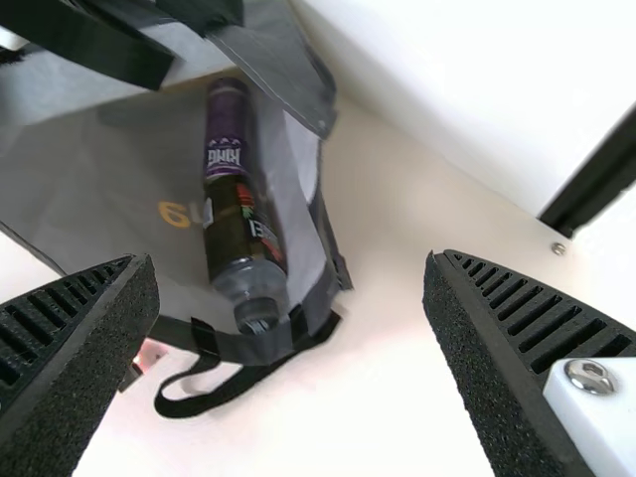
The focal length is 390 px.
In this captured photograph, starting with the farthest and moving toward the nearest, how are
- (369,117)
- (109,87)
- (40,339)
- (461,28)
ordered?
1. (369,117)
2. (461,28)
3. (109,87)
4. (40,339)

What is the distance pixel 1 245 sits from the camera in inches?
17.74

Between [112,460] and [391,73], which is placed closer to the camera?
[112,460]

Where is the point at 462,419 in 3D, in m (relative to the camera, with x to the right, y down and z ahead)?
(0.129, 0.163, 0.347)

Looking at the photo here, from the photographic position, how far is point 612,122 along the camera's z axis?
0.307m

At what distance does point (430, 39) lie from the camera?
0.375 meters

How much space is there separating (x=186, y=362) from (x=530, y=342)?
1.202 feet

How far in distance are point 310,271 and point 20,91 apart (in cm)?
23.3

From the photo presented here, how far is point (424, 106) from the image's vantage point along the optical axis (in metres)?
0.442

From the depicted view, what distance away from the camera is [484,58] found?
349 millimetres

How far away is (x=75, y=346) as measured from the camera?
0.075m

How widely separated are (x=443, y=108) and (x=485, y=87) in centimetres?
6.0

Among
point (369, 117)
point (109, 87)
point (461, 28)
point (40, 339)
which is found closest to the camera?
point (40, 339)

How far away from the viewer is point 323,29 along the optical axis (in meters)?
0.474

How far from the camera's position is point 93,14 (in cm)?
17.8

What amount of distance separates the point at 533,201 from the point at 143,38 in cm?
39.7

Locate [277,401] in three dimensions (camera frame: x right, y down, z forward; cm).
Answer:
(-3.8, 15.3, 36.2)

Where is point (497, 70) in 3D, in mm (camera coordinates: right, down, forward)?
(161, -151, 348)

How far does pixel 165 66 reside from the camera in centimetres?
21.0

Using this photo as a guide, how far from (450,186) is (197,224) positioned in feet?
0.978

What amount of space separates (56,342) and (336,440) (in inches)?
12.62

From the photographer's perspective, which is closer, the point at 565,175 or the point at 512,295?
the point at 512,295

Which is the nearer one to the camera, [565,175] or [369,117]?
[565,175]
